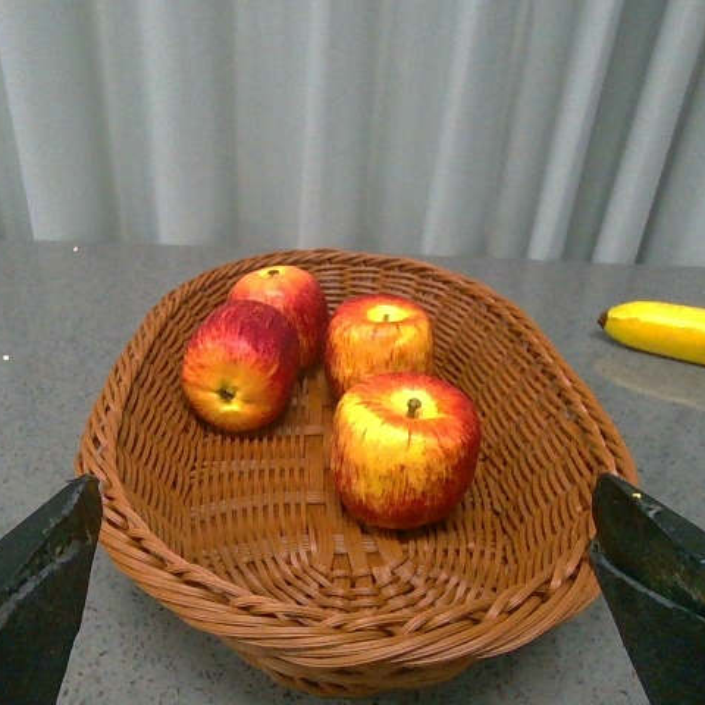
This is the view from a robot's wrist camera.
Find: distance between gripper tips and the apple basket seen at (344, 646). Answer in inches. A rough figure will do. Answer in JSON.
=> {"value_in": 4}
